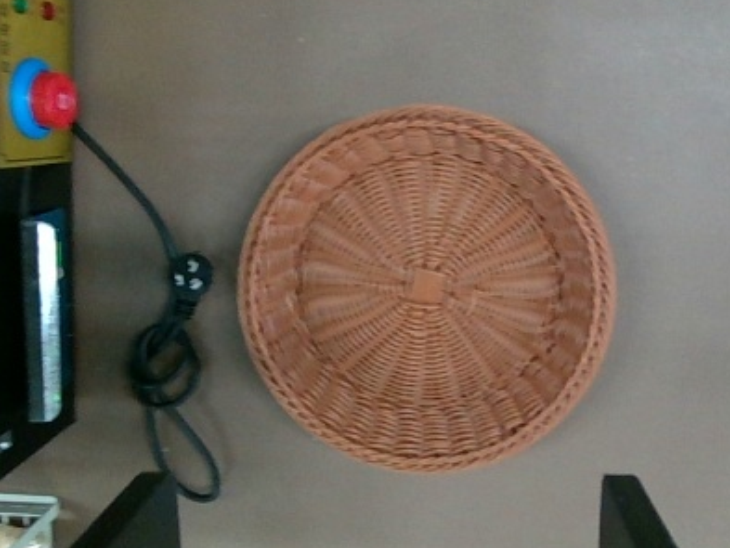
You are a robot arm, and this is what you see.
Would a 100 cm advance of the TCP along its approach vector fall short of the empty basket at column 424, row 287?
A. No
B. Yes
A
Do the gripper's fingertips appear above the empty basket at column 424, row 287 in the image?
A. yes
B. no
B
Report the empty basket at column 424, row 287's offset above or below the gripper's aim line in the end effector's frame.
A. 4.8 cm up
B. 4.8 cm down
B
